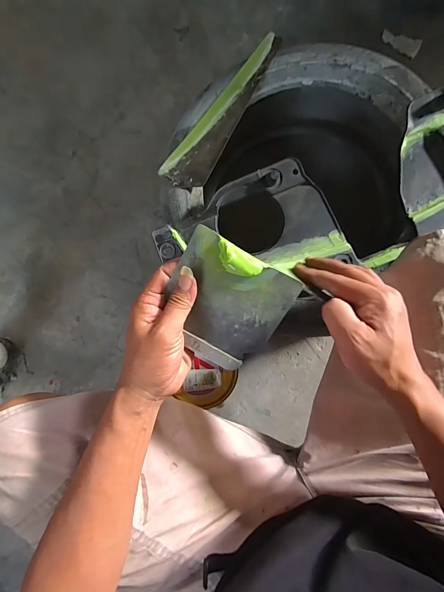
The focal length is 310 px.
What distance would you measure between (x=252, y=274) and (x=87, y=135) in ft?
2.609

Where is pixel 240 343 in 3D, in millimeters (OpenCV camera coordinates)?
(20, 51, 330)

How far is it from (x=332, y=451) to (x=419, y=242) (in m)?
0.308

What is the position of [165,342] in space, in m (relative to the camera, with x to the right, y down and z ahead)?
(-0.052, 0.043, 0.289)

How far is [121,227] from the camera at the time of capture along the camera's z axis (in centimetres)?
83.3

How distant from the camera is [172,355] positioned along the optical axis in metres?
0.294

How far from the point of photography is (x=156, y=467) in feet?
1.251

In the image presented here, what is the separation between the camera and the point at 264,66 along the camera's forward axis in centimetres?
59.3

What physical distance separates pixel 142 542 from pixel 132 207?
0.719 m

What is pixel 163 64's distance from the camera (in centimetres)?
82.6

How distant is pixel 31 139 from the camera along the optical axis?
2.843ft

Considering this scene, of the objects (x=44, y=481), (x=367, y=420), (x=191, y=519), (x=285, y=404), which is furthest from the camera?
(x=285, y=404)

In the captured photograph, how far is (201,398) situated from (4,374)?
1.826 ft

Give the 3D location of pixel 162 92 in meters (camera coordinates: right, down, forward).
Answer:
(-0.159, -0.541, 0.829)

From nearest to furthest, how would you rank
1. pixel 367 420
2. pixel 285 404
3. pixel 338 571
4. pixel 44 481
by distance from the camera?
1. pixel 338 571
2. pixel 44 481
3. pixel 367 420
4. pixel 285 404

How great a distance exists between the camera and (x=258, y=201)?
0.561 meters

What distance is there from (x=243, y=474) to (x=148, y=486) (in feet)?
0.424

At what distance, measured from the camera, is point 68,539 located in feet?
0.969

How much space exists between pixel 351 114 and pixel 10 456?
882 mm

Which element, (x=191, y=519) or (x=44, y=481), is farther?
(x=191, y=519)

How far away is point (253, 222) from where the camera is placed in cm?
56.1

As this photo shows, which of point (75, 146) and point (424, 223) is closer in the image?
point (424, 223)

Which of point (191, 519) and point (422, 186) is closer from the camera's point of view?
point (191, 519)
